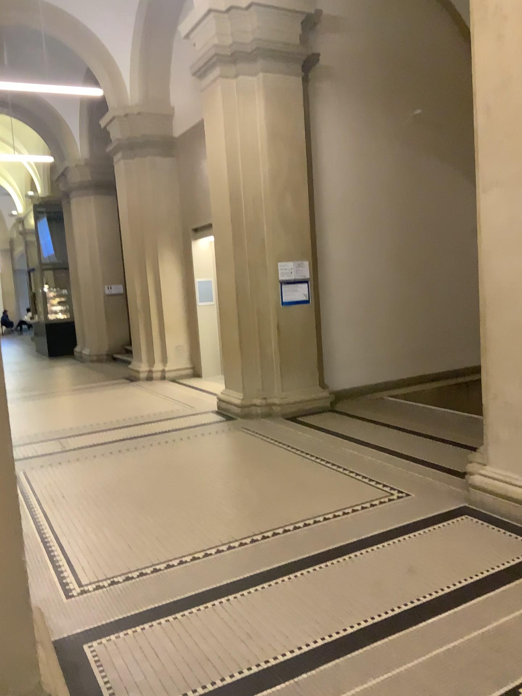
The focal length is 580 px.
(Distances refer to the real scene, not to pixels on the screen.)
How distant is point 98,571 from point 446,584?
1.86 m

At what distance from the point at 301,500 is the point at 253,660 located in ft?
5.85

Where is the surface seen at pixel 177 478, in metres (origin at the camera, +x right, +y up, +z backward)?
(-0.67, -1.11, -4.67)

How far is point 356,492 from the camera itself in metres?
4.20

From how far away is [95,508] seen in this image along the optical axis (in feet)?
13.7

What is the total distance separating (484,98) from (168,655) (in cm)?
351

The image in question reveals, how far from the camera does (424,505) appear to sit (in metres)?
3.87

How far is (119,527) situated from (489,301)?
111 inches

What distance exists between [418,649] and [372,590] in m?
0.48

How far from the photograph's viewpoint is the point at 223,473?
15.5 feet

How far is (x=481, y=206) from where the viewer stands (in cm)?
367

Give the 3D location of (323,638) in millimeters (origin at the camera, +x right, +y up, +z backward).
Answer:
(274, -1285, -2496)

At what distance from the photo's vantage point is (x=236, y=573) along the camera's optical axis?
3.14 m

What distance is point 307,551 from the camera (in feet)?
10.9

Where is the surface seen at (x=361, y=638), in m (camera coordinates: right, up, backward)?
(0.44, -1.28, -2.48)

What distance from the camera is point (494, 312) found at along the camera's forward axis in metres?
3.61

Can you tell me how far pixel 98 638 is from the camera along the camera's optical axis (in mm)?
2613
